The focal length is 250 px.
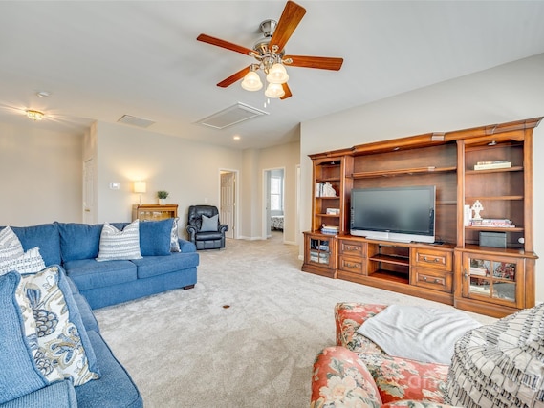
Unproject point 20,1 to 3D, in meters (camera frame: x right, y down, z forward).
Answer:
(-2.00, -1.61, 1.87)

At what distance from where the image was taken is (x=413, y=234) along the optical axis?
321 cm

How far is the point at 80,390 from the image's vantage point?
793 mm

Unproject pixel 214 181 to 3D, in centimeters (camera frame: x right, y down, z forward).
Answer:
(-161, -63, 685)

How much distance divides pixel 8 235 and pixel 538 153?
5155 mm

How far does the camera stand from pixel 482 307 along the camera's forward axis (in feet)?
8.80

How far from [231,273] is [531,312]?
3417 millimetres

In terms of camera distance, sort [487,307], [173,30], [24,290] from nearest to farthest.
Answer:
[24,290]
[173,30]
[487,307]

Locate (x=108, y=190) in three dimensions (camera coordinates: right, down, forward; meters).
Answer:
(-3.38, -0.27, 4.95)

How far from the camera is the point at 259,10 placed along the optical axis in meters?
2.02

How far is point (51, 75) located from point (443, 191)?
5.13m

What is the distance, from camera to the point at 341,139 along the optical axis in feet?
14.0

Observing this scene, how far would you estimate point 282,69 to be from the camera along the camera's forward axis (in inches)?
80.1

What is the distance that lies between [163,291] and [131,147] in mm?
3736

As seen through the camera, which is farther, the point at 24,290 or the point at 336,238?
the point at 336,238

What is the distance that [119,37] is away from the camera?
7.56 feet

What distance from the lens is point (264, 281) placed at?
3471mm

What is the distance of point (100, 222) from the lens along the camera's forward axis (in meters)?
4.88

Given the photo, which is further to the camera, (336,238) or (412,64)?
(336,238)

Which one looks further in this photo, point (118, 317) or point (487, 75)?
point (487, 75)

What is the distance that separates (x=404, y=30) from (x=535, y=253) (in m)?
2.63

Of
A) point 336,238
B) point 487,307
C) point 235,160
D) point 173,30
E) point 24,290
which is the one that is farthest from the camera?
point 235,160

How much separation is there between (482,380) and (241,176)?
7.19 metres
